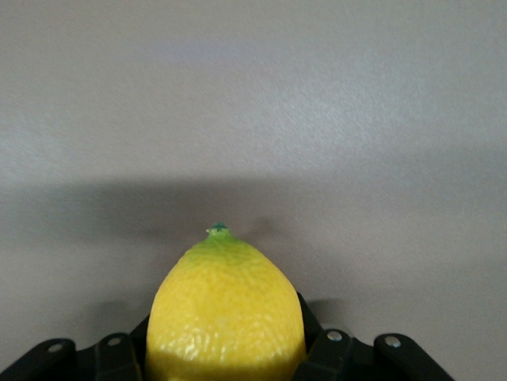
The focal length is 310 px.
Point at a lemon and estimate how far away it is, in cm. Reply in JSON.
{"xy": [226, 321], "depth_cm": 9.6}
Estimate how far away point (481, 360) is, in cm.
15.6
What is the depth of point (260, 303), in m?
0.102
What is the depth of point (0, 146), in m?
0.148
